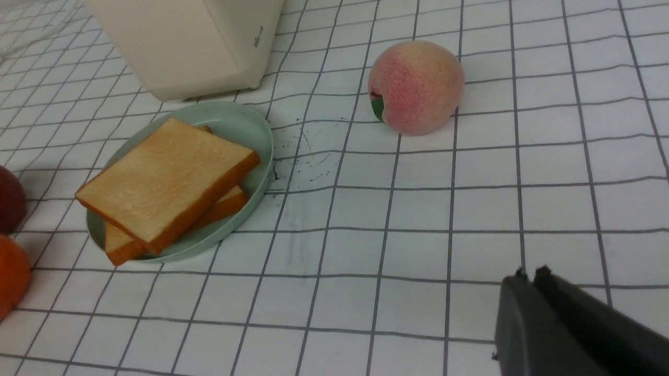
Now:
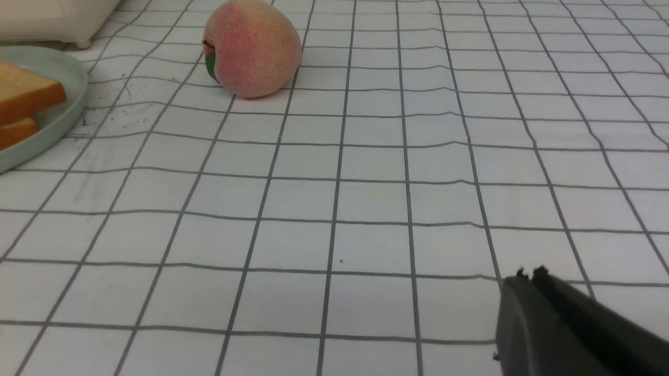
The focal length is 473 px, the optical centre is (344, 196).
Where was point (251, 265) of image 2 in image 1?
[450, 334]
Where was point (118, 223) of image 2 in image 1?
[328, 287]
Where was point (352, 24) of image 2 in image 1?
[509, 16]
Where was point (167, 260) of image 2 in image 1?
[376, 327]
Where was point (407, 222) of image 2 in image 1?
[604, 284]
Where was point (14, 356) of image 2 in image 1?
out of view
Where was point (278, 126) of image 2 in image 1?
[449, 166]
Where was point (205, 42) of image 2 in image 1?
[371, 91]
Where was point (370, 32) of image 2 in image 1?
[532, 23]
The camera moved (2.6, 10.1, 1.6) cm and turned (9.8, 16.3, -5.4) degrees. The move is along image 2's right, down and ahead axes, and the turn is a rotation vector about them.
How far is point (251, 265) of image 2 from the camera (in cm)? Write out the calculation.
In image 1: (450, 334)
Lens distortion: small
With the camera's turn undone = (450, 334) rotated by (-9.8, -16.3, 5.4) degrees = (298, 428)
Shift in y = 428 - 265 = 163 px
Pixels from centre = 428 - 196 = 232 px
Depth = (focal length * move down - pixels from centre * move ahead) / shift = (473 * 10.1 - 232 * 1.6) / 163 = (4777.3 - 371.2) / 163 = 4406.1 / 163 = 27.0 cm
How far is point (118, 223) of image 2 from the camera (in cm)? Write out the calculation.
In image 1: (328, 287)
Lens distortion: small
With the camera's turn undone = (328, 287) rotated by (-9.8, -16.3, 5.4) degrees = (170, 374)
Shift in y = 374 - 223 = 151 px
Pixels from centre = 374 - 196 = 178 px
Depth = (focal length * move down - pixels from centre * move ahead) / shift = (473 * 10.1 - 178 * 1.6) / 151 = (4777.3 - 284.8) / 151 = 4492.5 / 151 = 29.8 cm
